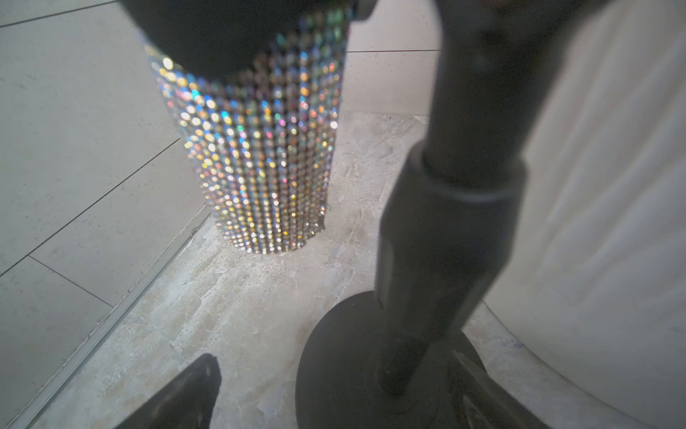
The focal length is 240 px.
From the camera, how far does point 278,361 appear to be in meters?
0.16

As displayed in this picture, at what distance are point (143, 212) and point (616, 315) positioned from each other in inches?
14.25

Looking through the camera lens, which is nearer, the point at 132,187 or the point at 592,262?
the point at 592,262

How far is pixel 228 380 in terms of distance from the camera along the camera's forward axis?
0.522ft

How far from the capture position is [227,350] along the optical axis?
0.17 meters

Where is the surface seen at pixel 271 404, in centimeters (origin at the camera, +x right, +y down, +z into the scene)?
(-3.8, 10.4, 14.7)

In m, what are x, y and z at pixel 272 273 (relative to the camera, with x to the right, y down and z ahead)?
(-0.053, 0.040, 0.209)

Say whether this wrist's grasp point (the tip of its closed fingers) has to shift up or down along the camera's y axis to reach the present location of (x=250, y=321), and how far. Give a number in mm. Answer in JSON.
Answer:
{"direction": "down", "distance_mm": 19}

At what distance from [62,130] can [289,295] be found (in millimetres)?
224

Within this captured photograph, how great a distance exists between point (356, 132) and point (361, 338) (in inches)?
10.69

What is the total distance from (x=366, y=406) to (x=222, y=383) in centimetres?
9.7

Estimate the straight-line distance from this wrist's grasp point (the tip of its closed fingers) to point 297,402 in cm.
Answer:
6.5

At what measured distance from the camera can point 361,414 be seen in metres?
0.12

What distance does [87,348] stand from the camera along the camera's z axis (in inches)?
8.02

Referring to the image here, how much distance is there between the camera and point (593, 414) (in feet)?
0.41

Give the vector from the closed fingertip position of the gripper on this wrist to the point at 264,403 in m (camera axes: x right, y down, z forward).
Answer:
(-0.043, 0.053, 0.053)

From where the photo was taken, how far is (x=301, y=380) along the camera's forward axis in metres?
0.14

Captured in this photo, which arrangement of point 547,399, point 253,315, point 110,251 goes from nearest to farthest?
point 547,399
point 253,315
point 110,251

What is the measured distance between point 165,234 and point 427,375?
299mm

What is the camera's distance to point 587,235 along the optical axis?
0.302 ft

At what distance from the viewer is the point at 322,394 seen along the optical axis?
0.447ft

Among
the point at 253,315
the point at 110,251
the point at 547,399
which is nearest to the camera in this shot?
the point at 547,399

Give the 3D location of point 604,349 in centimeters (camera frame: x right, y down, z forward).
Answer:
(12.5, 5.3, 11.0)

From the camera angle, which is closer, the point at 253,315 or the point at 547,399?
the point at 547,399

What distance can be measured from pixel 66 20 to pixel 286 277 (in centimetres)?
25.7

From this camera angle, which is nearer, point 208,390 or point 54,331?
point 208,390

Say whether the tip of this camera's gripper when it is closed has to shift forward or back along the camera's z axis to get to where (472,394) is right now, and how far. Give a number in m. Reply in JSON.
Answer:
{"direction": "back", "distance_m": 0.021}
